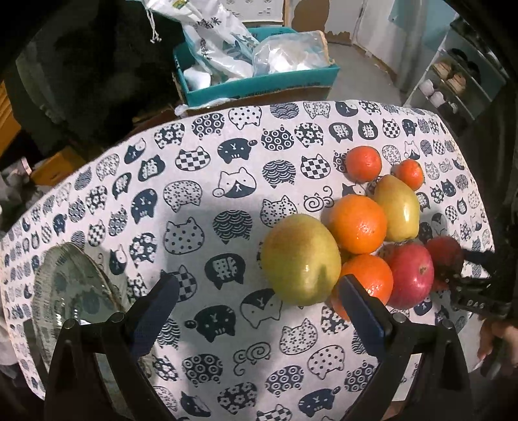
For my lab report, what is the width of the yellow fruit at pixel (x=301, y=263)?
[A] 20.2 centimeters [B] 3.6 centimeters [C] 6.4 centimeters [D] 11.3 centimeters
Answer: [C] 6.4 centimeters
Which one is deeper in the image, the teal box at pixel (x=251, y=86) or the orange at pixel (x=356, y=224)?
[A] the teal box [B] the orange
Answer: [A] the teal box
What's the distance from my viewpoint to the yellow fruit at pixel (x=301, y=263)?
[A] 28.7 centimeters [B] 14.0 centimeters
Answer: [B] 14.0 centimeters
